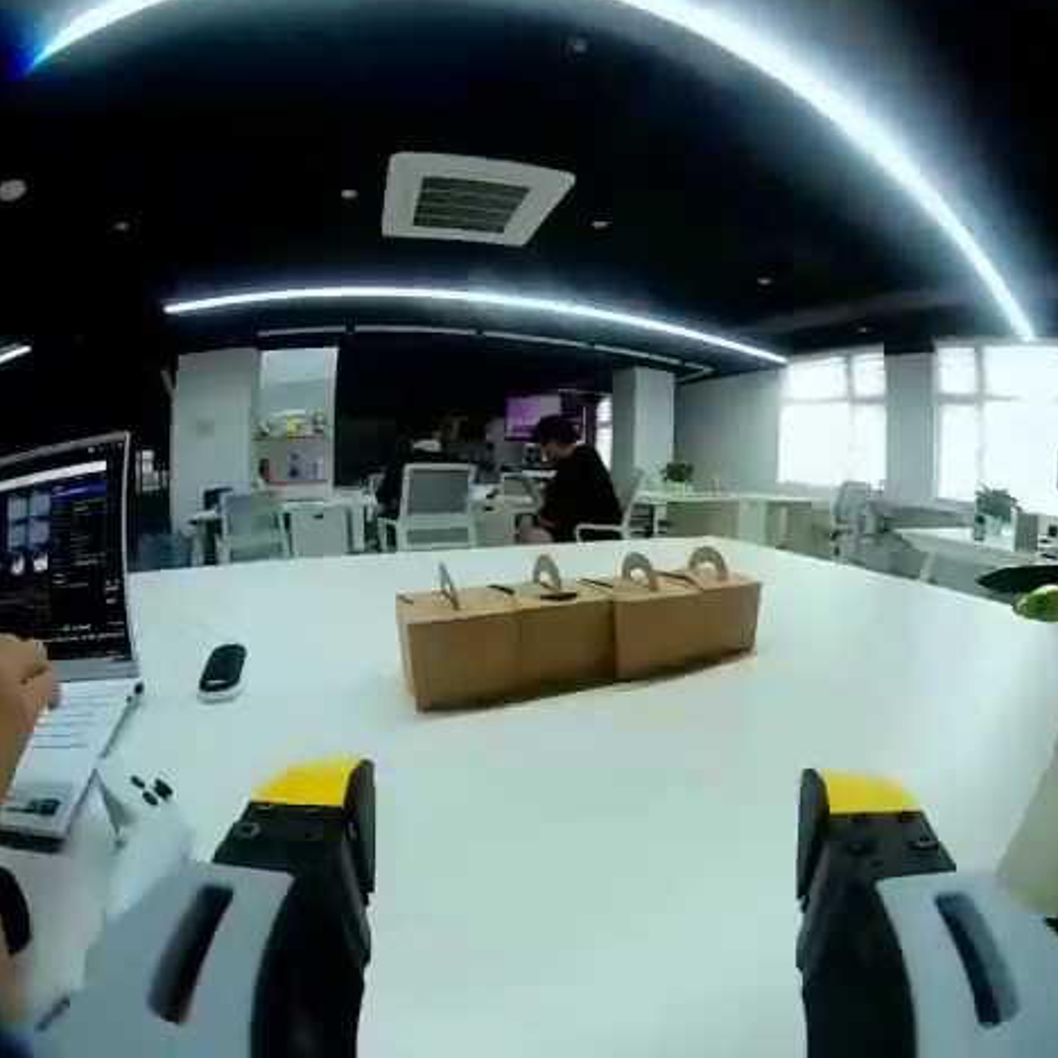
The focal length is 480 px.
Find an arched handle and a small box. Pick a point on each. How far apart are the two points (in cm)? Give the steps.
Arched handle: pixel (638, 566), depth ~ 49.7 cm
Small box: pixel (457, 634), depth ~ 38.5 cm
Difference in the image plane ~ 17.2 cm
Depth difference = 49.7 - 38.5 = 11.2 cm
Total distance = sqrt(difference in the image plane**2 + depth difference**2) = sqrt(17.2**2 + 11.2**2) = 20.5 cm
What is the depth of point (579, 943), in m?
0.16
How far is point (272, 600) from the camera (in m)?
0.66
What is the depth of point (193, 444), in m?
3.61
